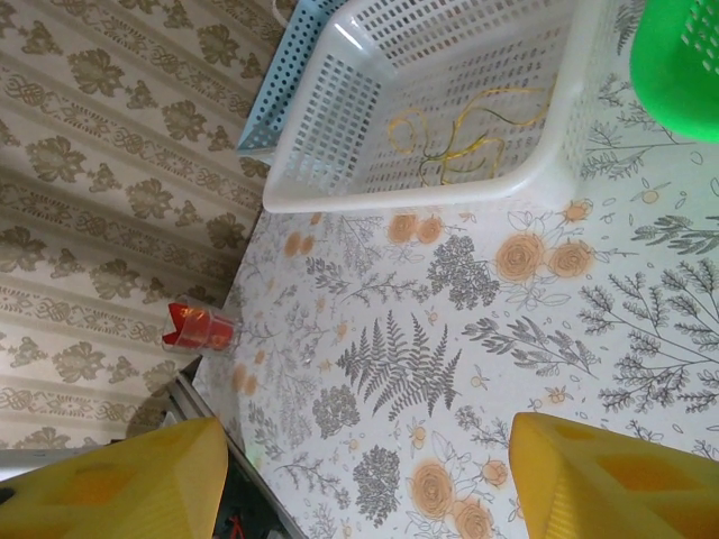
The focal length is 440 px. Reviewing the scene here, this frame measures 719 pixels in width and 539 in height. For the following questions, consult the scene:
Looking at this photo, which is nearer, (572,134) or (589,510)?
(589,510)

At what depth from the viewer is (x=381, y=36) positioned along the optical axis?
51.5 centimetres

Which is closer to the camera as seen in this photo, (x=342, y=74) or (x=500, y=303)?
(x=500, y=303)

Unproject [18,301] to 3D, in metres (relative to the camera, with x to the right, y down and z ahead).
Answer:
(-0.497, 0.047, 0.626)

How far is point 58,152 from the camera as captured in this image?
24.63 inches

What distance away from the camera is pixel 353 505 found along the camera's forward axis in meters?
0.388

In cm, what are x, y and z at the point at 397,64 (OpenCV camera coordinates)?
(4.3, -25.3, 54.1)

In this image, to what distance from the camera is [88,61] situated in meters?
0.628

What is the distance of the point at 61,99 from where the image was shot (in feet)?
2.026

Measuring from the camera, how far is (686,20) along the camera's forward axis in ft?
0.735

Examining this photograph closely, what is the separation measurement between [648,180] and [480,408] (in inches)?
7.84

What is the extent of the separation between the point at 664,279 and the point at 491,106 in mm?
230

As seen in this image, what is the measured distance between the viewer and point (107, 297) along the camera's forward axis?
69.3cm

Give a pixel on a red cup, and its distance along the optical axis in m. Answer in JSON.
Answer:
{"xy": [200, 329], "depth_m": 0.616}

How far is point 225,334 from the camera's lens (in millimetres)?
640

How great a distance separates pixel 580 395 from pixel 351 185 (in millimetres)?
354

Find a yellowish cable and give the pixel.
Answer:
(460,146)

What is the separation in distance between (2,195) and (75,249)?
11.2cm

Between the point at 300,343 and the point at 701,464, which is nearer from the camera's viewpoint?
the point at 701,464
